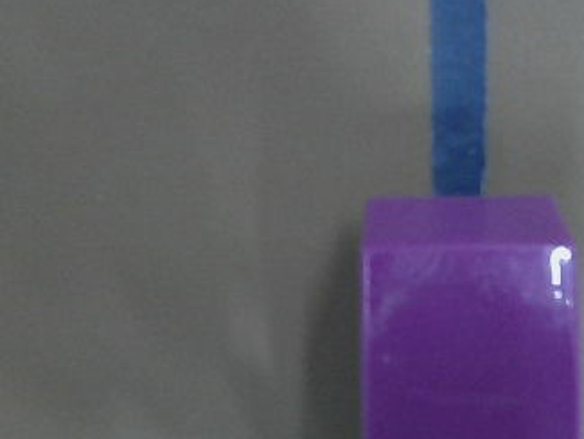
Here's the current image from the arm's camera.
1. Give me the depth of the spot at pixel column 216, row 277. Answer in centimeters. No need to be exact.
Looks like 16 centimeters.
2. Looking at this photo, what's the depth of the spot at pixel column 504, row 74? Answer in centimeters. No need to be exact.
That's 14 centimeters.
3. distance from camera to the spot at pixel column 392, row 200? Answer in centimeters. No need to be exact.
Estimated at 14 centimeters.
4. Can you tell how far the spot at pixel column 505, row 49 is from the camera? Answer in centimeters. No need to be exact.
I'd estimate 14 centimeters.
5. Which sits closer to the camera, the spot at pixel column 293, row 322 or the spot at pixel column 446, row 234, in this frame?
The spot at pixel column 446, row 234 is closer.
6. distance from camera to the spot at pixel column 144, row 161? Answer in centimeters. No need to be exact.
The camera is 16 centimeters from the spot at pixel column 144, row 161.
